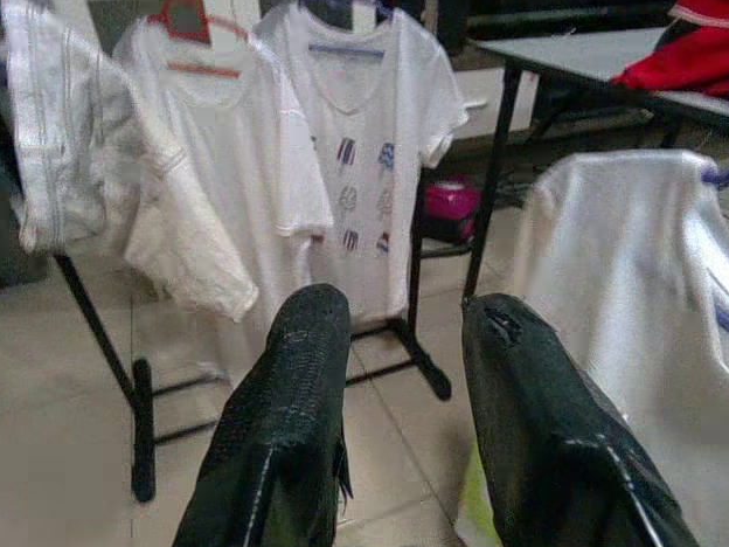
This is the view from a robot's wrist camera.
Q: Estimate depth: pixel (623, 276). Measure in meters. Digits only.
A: 0.368
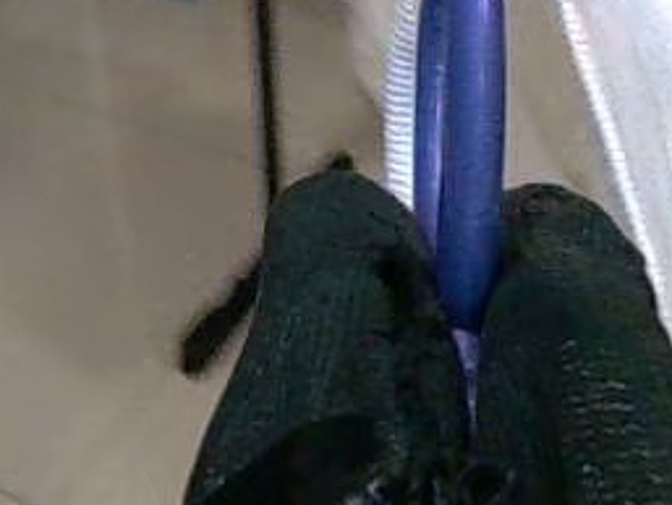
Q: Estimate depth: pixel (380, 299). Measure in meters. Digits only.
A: 0.074
